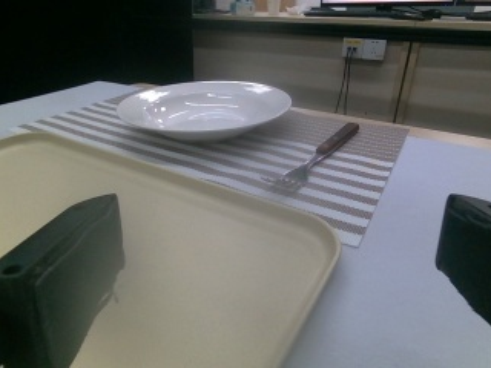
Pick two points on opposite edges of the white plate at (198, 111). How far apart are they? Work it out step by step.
Real size ≈ 19.6 cm
Opposite edges: (117, 111), (286, 111)
Size in the image = 286 − 117 = 169 px
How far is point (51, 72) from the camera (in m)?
0.854
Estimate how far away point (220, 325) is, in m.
0.168
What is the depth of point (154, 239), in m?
0.229
